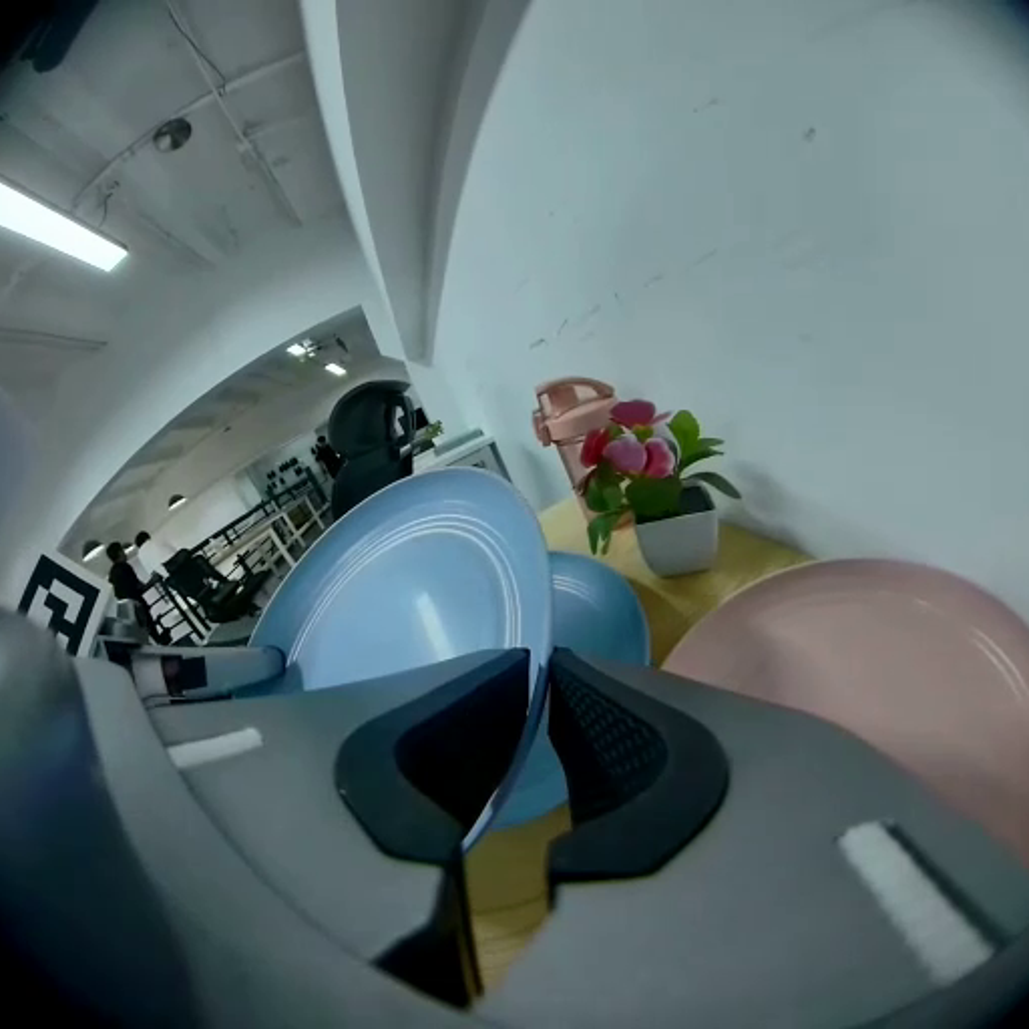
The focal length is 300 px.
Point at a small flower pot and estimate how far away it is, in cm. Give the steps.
Pixel: (676, 545)
Endpoints: (644, 554), (716, 518)
Apparent span = √((716 - 644)² + (554 - 518)²) = 80 px
True span ≈ 6.4 cm
Depth = focal length × true span / apparent span = 300 × 6.4 / 80 = 24.0 cm
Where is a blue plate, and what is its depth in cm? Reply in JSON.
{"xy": [601, 620], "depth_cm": 22.2}
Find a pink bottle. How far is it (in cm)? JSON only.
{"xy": [569, 404], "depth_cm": 30.6}
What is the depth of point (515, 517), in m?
0.15
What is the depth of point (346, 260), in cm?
192.0
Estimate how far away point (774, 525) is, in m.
0.23
